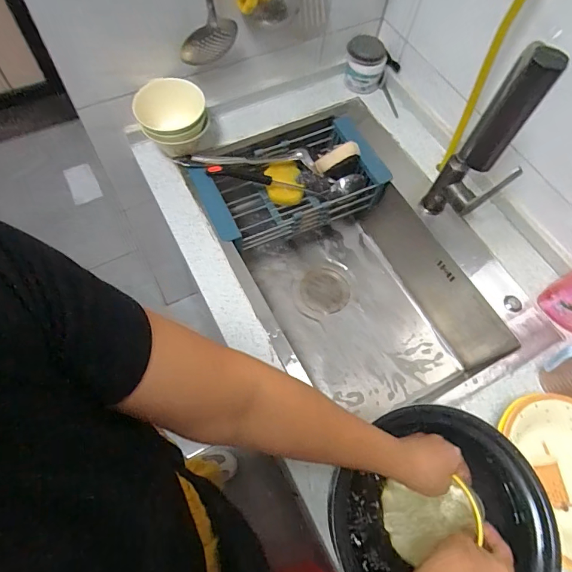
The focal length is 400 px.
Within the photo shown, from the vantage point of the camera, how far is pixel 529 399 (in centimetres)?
58.0

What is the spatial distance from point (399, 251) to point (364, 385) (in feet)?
1.11

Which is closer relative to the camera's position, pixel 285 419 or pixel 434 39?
pixel 285 419

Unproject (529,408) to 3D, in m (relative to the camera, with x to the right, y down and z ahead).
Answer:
(0.341, 0.172, 0.577)

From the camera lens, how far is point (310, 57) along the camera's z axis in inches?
34.08

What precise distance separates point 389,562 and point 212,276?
0.47m

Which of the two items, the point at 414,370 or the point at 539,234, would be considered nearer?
the point at 539,234

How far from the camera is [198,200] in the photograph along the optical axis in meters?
0.78

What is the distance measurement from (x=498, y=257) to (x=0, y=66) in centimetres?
198.9

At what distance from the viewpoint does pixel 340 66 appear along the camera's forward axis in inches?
36.13

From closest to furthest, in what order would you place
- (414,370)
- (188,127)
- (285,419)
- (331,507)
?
1. (285,419)
2. (331,507)
3. (188,127)
4. (414,370)

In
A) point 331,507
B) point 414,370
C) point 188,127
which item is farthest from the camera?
point 414,370

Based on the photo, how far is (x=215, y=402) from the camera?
0.973ft

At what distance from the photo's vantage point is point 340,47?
35.00 inches

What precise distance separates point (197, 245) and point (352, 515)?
488mm

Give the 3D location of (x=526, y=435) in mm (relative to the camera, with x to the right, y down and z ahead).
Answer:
(335, 208, 575)

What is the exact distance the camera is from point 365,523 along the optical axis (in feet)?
1.52

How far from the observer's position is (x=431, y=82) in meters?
0.88

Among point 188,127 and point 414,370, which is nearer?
point 188,127

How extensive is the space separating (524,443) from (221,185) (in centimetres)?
68.1

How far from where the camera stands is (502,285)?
31.40 inches

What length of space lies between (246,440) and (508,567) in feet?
1.01

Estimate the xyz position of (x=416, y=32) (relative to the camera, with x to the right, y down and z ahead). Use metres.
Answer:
(0.274, -0.537, 0.852)
